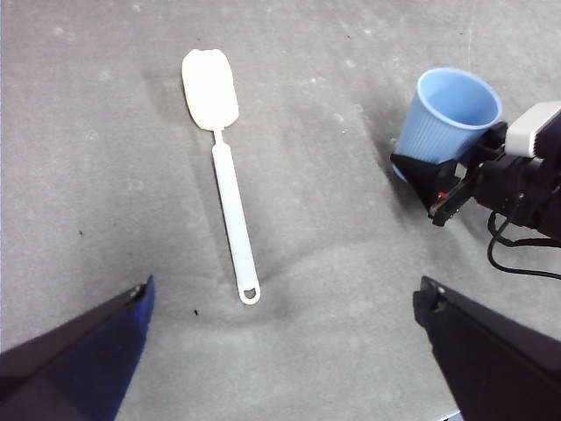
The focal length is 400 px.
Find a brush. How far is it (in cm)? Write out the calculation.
Location: (230, 206)
Edges: (203, 50), (245, 305)
Span in the image = √((245 - 203)² + (305 - 50)²) = 258 px
True span ≈ 27.0 cm
Distance = focal length × true span / span in the image = 400 × 27.0 / 258 = 41.9 cm
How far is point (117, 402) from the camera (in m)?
0.11
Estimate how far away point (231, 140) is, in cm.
44.8
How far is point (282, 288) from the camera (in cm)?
37.7
